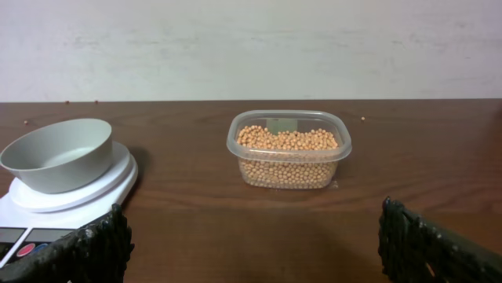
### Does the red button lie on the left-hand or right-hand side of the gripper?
left

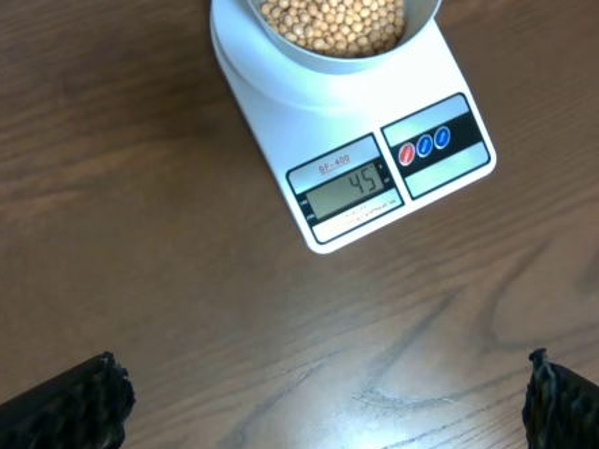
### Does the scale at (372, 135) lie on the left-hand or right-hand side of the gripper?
right

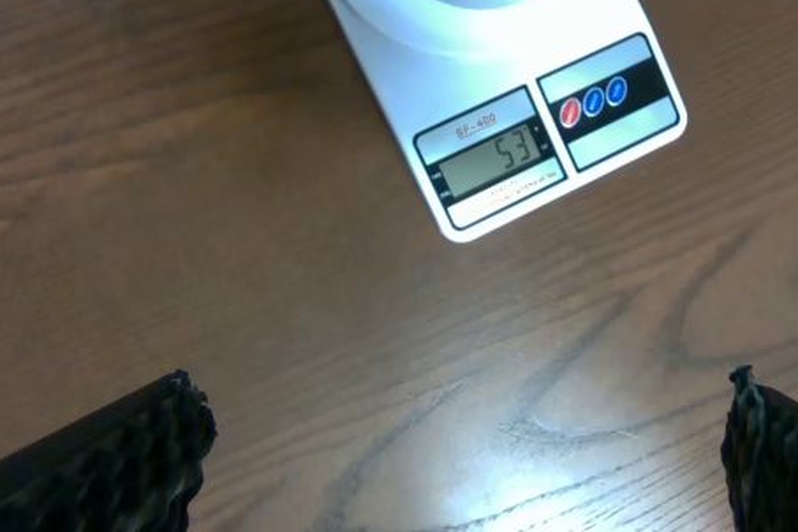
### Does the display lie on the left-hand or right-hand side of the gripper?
right

